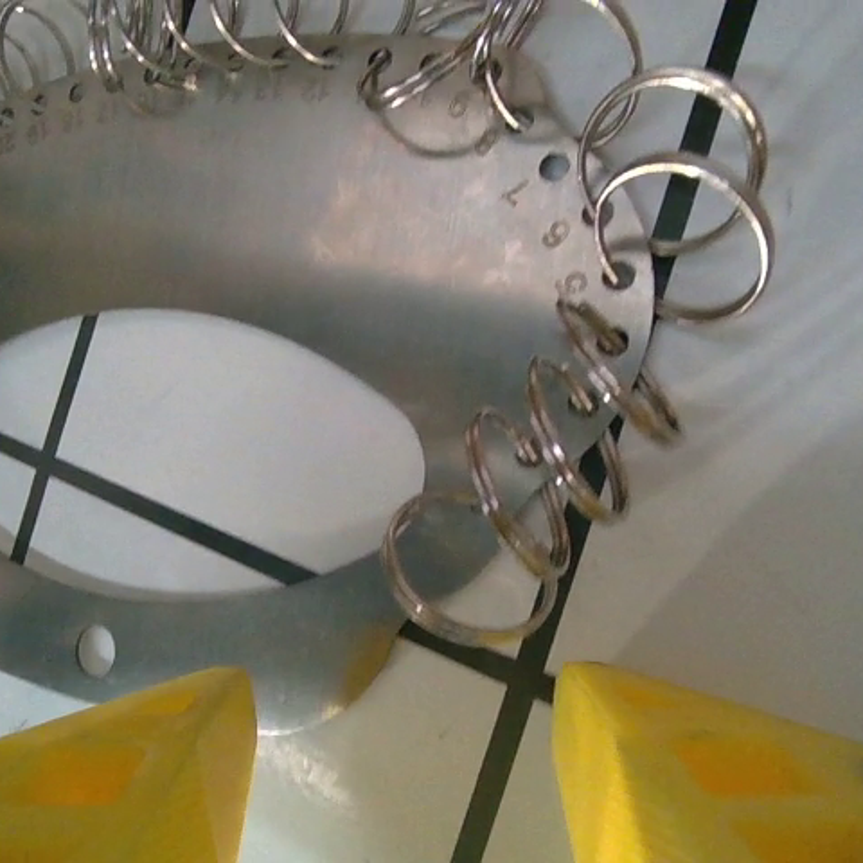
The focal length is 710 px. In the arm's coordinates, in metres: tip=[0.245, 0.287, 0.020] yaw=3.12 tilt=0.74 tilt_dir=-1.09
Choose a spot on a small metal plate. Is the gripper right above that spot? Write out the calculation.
Small metal plate: pixel (403, 243)
Where the gripper would land: (431, 689)
Gap right in the image ≈ 0.000 m
Gap up in the image ≈ 0.067 m
Image right, in the arm's axes = (cos(yaw), sin(yaw)) = (cos(3.12), sin(3.12)) = (-1.000, 0.022)
Image up, in the arm's axes = (-sin(yaw), cos(yaw)) = (-0.022, -1.000)
Move = gap right × image right + gap up × image up = 0.000 × (-1.000, 0.022) + 0.067 × (-0.022, -1.000) = (-0.001, -0.067) m
New position = tip + move = (0.245, 0.287) + (-0.001, -0.067) = (0.244, 0.220) m
Length of the move = √((-0.001)² + (-0.067)²) = 0.067 m
Lined up (within 0.02 m)? 0.067 ≥ 0.02, so no
